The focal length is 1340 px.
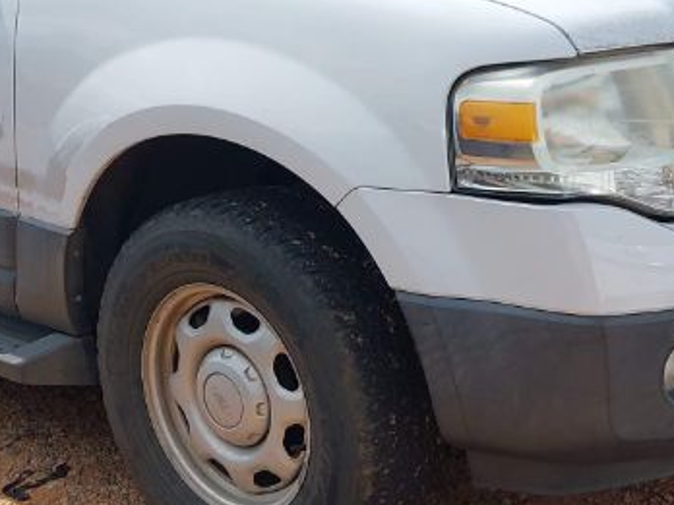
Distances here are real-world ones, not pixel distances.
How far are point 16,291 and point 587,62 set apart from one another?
1.64m

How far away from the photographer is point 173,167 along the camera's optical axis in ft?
10.4

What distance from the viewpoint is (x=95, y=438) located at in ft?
13.0

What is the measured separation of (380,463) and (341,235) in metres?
0.48

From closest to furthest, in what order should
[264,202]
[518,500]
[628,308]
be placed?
1. [628,308]
2. [264,202]
3. [518,500]

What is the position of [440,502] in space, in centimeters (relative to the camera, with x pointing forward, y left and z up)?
(348, -27, -64)

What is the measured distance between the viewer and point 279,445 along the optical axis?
2.96 m

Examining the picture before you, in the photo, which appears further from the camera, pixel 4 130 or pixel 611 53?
pixel 4 130

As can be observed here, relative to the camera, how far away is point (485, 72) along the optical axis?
242 cm

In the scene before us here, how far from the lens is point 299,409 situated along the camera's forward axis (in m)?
2.88

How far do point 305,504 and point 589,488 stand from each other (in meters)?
0.60

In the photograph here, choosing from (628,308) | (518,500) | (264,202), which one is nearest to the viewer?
(628,308)

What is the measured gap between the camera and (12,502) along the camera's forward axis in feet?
11.7

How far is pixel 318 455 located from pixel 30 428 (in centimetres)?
154

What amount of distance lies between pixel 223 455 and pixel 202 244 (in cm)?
54

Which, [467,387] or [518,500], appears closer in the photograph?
[467,387]

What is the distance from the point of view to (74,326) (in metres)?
3.29

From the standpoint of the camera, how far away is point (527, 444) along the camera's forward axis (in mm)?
2560

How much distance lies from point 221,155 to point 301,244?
1.43 feet

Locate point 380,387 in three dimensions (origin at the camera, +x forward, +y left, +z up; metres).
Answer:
(2.69, -0.09, -0.27)

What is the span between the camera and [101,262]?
326 centimetres

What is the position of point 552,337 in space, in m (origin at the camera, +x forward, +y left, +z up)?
(2.44, -0.39, -0.15)
